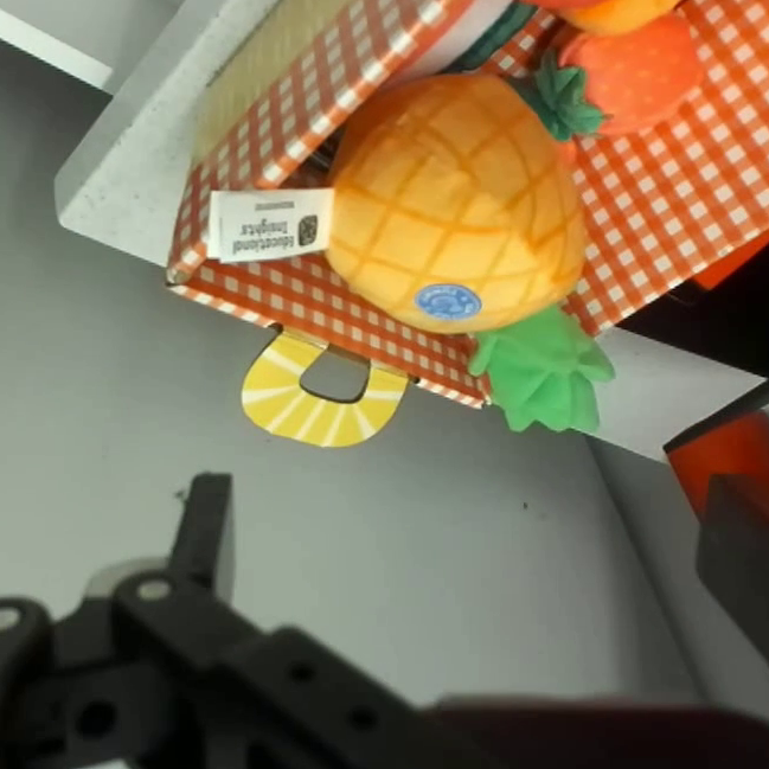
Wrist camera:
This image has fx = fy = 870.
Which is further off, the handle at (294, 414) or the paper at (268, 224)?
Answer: handle
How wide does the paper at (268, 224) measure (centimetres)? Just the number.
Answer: 2.1
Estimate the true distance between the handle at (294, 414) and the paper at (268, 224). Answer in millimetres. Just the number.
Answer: 101
